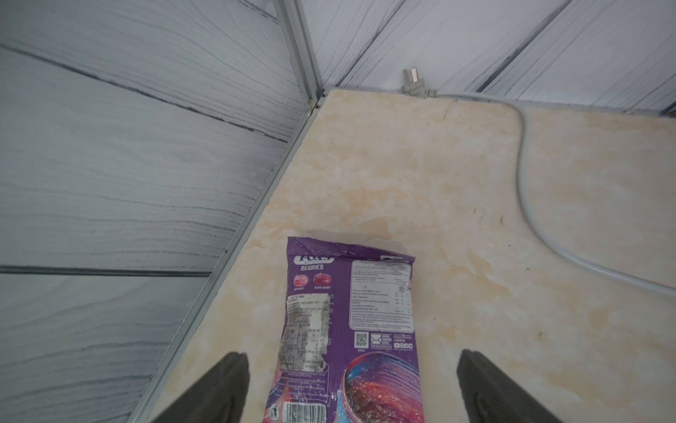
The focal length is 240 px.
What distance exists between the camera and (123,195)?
0.783ft

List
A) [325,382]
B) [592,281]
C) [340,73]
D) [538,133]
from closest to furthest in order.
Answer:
[325,382], [592,281], [538,133], [340,73]

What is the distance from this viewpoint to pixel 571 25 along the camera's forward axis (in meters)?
0.254

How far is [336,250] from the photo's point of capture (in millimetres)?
234

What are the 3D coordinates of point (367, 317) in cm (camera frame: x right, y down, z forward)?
(2.1, 7.8, 19.5)

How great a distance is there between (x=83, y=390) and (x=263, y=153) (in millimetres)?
320

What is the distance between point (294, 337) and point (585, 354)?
0.755ft

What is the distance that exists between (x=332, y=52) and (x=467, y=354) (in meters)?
0.403

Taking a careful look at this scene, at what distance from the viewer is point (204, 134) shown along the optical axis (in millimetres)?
294

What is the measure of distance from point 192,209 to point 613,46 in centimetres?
50.6

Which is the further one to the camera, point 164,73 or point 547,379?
point 164,73

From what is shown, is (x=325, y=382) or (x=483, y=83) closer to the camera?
(x=325, y=382)

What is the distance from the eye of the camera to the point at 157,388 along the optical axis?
0.752ft

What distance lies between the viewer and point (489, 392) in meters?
0.071

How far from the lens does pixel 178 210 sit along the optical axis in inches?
11.11

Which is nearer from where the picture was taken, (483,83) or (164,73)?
(164,73)

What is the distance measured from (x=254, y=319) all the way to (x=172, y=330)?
14.7 cm

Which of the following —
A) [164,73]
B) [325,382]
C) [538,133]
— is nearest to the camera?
[325,382]

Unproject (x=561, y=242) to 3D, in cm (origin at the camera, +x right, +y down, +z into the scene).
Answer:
(21.1, 2.3, 22.6)

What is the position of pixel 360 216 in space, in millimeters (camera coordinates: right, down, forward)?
(22, 1, 270)

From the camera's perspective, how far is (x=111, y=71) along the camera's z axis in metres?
0.215

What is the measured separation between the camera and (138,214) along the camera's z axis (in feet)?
0.823
